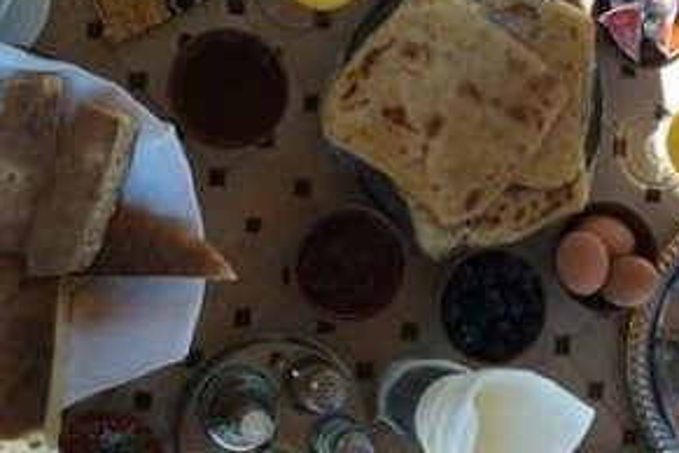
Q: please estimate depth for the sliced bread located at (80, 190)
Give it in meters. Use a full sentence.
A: The sliced bread located at (80, 190) sits 1.63 m from the camera.
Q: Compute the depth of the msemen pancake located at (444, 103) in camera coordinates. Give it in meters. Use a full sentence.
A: The picture puts the msemen pancake located at (444, 103) at a depth of 1.71 m.
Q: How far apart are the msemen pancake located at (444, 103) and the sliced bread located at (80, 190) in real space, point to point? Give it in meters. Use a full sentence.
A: distance from the msemen pancake located at (444, 103) to the sliced bread located at (80, 190) is roughly 0.28 m
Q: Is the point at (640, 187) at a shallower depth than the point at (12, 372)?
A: No.
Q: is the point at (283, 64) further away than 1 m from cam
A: Yes.
